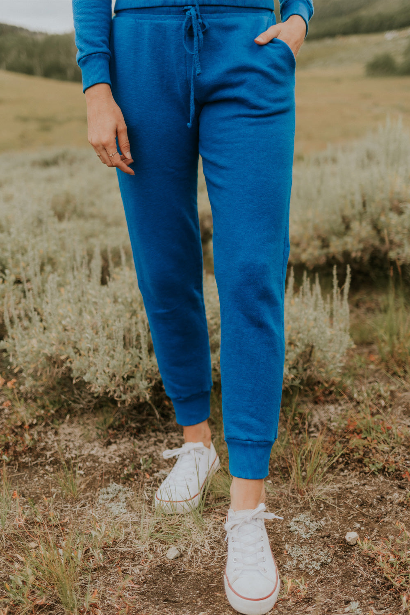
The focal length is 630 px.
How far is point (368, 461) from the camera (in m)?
1.495
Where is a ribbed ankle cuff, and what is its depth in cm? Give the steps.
Pixel: (249, 458)
Edge pixels: (228, 451), (268, 465)
Span in the image = sqrt((268 - 228)**2 + (465 - 451)**2) = 42 px
Physical span ~ 8.1 cm
Distance from the camera = focal length * physical span / span in the image = 630 * 8.1 / 42 = 121.5 cm
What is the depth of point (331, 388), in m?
1.801
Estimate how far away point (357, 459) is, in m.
1.526
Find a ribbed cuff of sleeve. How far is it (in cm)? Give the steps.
Pixel: (94, 69)
Edge pixels: (85, 91), (101, 53)
Span in the image = sqrt((101 - 85)**2 + (91 - 53)**2) = 41 px
Physical span ~ 8.0 cm
Distance from the camera = focal length * physical span / span in the image = 630 * 8.0 / 41 = 122.9 cm
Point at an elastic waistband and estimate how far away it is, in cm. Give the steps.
Pixel: (203, 11)
Edge pixels: (115, 11), (272, 11)
Span in the image = 272 - 115 = 157 px
Physical span ~ 29.5 cm
Distance from the camera = focal length * physical span / span in the image = 630 * 29.5 / 157 = 118.4 cm
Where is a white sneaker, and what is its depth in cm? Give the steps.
Pixel: (187, 477)
Edge pixels: (166, 512), (210, 442)
Span in the image = sqrt((210 - 166)**2 + (512 - 442)**2) = 83 px
Physical span ~ 19.2 cm
Distance from the camera = focal length * physical span / span in the image = 630 * 19.2 / 83 = 145.7 cm
